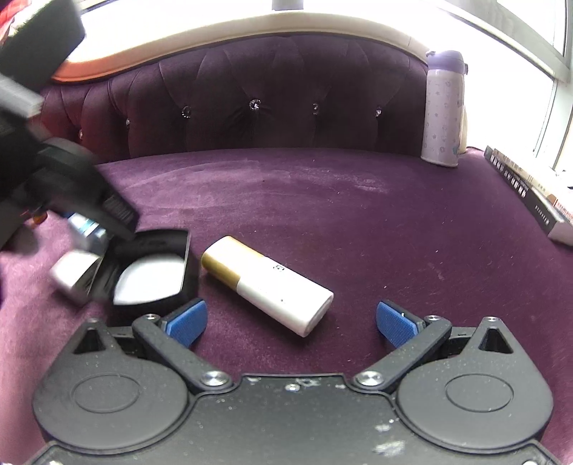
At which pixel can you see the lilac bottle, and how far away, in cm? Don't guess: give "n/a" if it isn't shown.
[444, 111], 31.8 centimeters
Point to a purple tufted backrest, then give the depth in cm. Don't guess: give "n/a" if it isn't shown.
[269, 107], 34.7 centimeters
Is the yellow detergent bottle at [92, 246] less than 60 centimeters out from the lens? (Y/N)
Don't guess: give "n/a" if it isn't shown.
n/a
